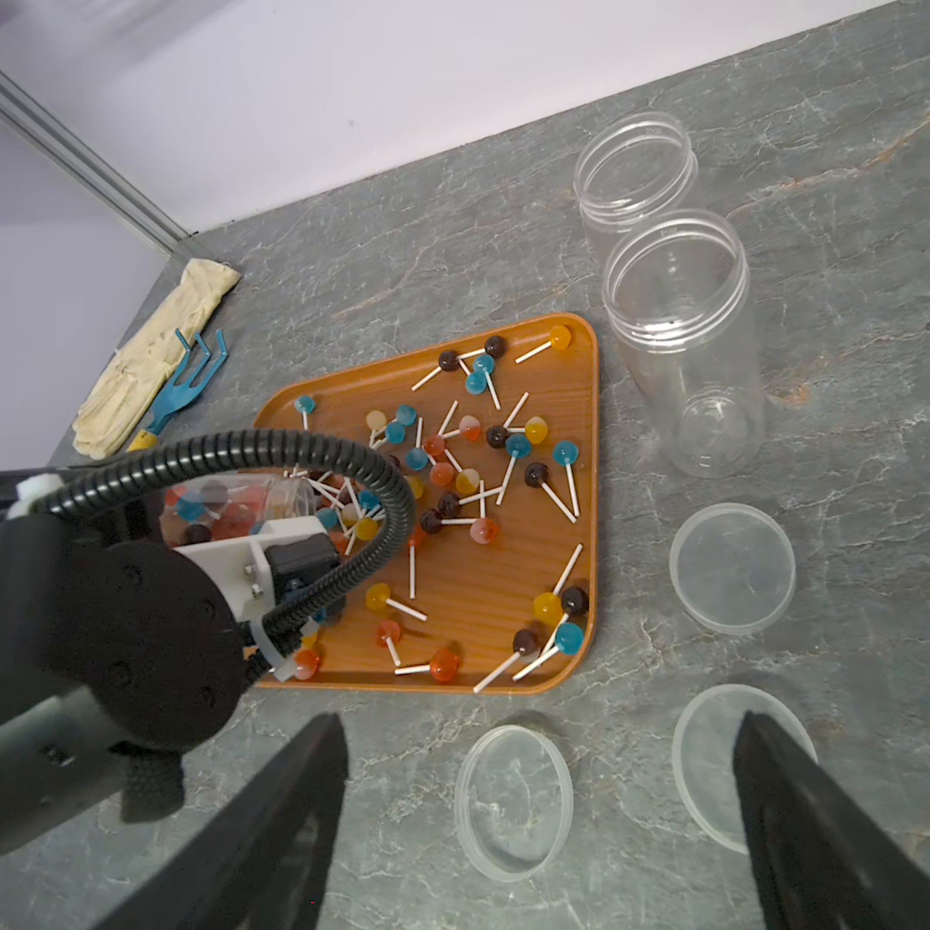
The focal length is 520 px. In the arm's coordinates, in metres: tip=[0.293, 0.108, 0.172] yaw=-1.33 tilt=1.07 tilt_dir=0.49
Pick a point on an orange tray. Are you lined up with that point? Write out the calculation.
Orange tray: pixel (487, 595)
Going straight down, the gripper lands at: (691, 778)
Offset right in the image ≈ -0.100 m
Offset up in the image ≈ 0.083 m
Image right, in the arm's axes = (cos(yaw), sin(yaw)) = (cos(-1.33), sin(-1.33)) = (0.238, -0.971)
Image up, in the arm's axes = (-sin(yaw), cos(yaw)) = (0.971, 0.238)
Move = offset right * image right + offset up * image up = -0.100 * (0.238, -0.971) + 0.083 * (0.971, 0.238) = (0.057, 0.117) m
Target = tip + move = (0.293, 0.108) + (0.057, 0.117) = (0.350, 0.225) m
Length of the move = sqrt(0.057^2 + 0.117^2) = 0.130 m
Lined up (within 0.02 m)? 0.130 >= 0.02, so no
